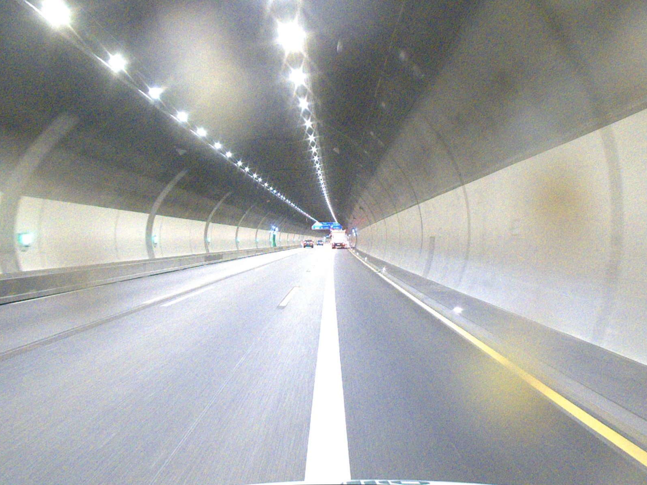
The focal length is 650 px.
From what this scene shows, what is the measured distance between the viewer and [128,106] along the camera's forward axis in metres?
28.6

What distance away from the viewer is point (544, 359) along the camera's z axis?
8.10m

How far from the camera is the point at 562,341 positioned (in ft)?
30.5

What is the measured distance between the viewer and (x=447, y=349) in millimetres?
9291

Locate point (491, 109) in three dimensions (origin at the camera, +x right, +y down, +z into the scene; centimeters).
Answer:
(356, -268, 1367)

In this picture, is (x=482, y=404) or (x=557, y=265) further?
(x=557, y=265)

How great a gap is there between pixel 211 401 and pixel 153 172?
35.9 metres

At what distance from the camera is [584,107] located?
9.60 metres

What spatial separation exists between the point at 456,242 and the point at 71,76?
14.3 meters

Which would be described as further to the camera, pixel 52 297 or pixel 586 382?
pixel 52 297

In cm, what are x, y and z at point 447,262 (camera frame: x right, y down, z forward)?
(421, 66, 2205)

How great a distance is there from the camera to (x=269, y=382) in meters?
7.04

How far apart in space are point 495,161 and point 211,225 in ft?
180

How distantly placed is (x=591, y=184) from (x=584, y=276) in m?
1.38

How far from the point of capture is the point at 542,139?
11.7m

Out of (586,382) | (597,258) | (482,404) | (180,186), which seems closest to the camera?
(482,404)

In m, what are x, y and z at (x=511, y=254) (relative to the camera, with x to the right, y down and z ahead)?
(4.21, 0.24, 14.45)

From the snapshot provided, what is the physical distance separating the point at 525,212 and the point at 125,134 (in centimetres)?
2305

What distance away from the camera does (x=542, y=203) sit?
40.8ft

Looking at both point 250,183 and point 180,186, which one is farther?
point 250,183

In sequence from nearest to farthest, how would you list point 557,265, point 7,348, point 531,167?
point 7,348 → point 557,265 → point 531,167

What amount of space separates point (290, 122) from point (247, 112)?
9.10 feet

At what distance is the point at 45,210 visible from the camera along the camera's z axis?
96.0 feet
